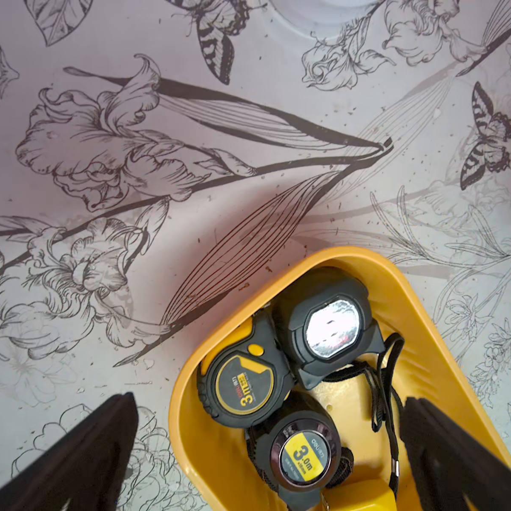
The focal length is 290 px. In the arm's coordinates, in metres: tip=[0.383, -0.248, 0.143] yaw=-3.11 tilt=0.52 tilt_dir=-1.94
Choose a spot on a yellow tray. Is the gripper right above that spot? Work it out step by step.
Yellow tray: pixel (209, 446)
Going straight down, the gripper lands at: (241, 333)
Offset right in the picture ≈ -0.021 m
Offset up in the picture ≈ -0.063 m
Picture right, in the arm's axes = (cos(yaw), sin(yaw)) = (cos(-3.11), sin(-3.11)) = (-1.000, -0.032)
Picture up, in the arm's axes = (-sin(yaw), cos(yaw)) = (0.032, -1.000)
Move = offset right * picture right + offset up * picture up = -0.021 * (-1.000, -0.032) + (-0.063) * (0.032, -1.000) = (0.019, 0.064) m
New position = tip + move = (0.383, -0.248) + (0.019, 0.064) = (0.402, -0.184) m
Distance to move = sqrt(0.019^2 + 0.064^2) = 0.067 m
Lined up (within 0.02 m)? 0.067 >= 0.02, so no
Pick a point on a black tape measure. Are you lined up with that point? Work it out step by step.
Black tape measure: pixel (246, 382)
Going straight down, the gripper lands at: (241, 333)
Offset right in the picture ≈ 0.003 m
Offset up in the picture ≈ -0.029 m
Picture right, in the arm's axes = (cos(yaw), sin(yaw)) = (cos(-3.11), sin(-3.11)) = (-1.000, -0.032)
Picture up, in the arm's axes = (-sin(yaw), cos(yaw)) = (0.032, -1.000)
Move = offset right * picture right + offset up * picture up = 0.003 * (-1.000, -0.032) + (-0.029) * (0.032, -1.000) = (-0.004, 0.029) m
New position = tip + move = (0.383, -0.248) + (-0.004, 0.029) = (0.379, -0.219) m
Distance to move = sqrt((-0.004)^2 + 0.029^2) = 0.029 m
Lined up (within 0.02 m)? 0.029 >= 0.02, so no
